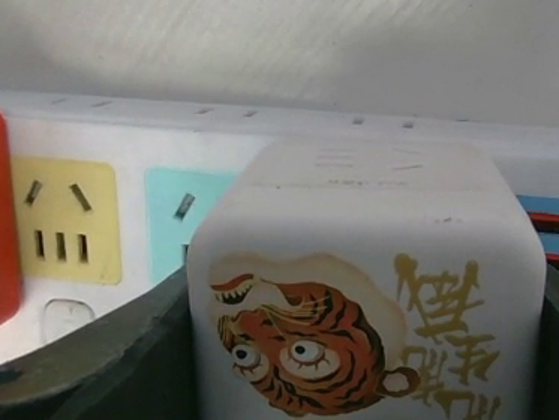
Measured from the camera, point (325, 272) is 0.090 m away.
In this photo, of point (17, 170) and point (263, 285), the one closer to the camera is point (263, 285).
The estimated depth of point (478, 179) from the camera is 0.104 m.
